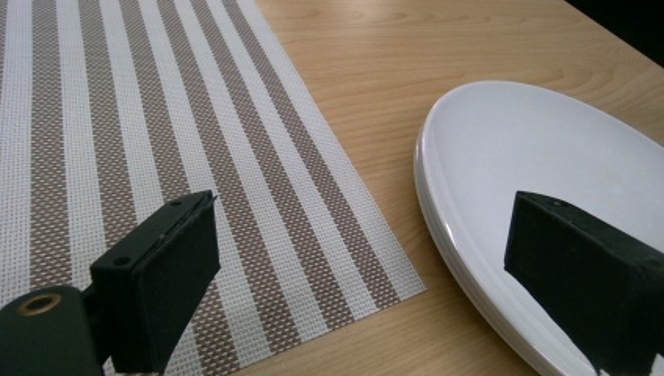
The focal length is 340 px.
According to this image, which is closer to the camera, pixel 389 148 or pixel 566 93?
pixel 389 148

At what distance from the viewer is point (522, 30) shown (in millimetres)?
376

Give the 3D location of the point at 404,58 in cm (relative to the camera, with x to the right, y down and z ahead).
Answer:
(5.8, -10.4, 27.2)

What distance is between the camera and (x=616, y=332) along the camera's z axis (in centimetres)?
6.4

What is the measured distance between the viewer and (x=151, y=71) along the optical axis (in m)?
0.189

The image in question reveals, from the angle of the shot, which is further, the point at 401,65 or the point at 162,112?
the point at 401,65

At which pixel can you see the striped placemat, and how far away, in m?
(118, 118), 0.164 m

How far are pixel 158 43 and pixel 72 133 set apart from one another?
84 millimetres

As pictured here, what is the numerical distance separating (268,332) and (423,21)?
12.39 inches

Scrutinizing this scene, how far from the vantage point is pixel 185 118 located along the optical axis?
0.573 feet

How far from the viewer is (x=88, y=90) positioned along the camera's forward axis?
0.170 metres

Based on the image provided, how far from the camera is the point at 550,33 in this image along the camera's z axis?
39.2 centimetres

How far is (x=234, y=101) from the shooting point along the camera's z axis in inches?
7.54

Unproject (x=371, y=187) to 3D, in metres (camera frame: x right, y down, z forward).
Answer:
(0.021, -0.001, 0.178)

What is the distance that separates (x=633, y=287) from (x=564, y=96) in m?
0.217

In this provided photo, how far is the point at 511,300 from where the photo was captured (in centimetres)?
11.8

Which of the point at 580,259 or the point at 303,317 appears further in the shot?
the point at 303,317

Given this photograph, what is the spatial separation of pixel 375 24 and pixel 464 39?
93 millimetres
